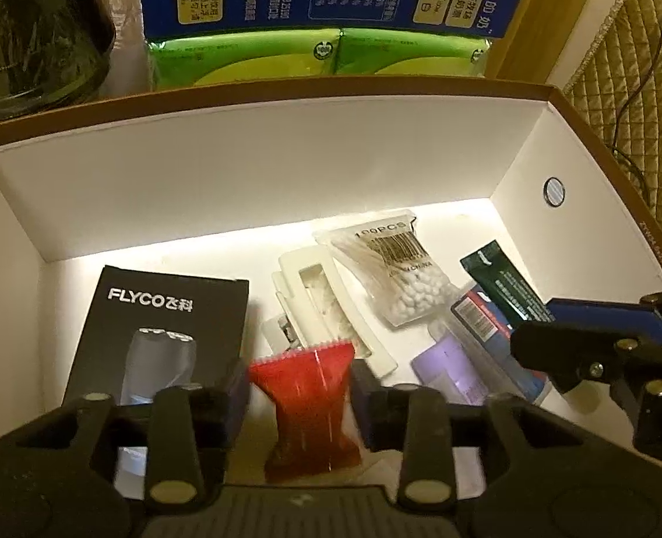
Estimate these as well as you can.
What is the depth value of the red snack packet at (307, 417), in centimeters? 13.8 cm
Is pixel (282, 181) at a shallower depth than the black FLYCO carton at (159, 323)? No
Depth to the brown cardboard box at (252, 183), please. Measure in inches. 9.5 in
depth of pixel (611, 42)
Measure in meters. 0.592 m
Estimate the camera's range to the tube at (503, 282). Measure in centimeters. 16.6 cm
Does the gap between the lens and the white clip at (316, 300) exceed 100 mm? Yes
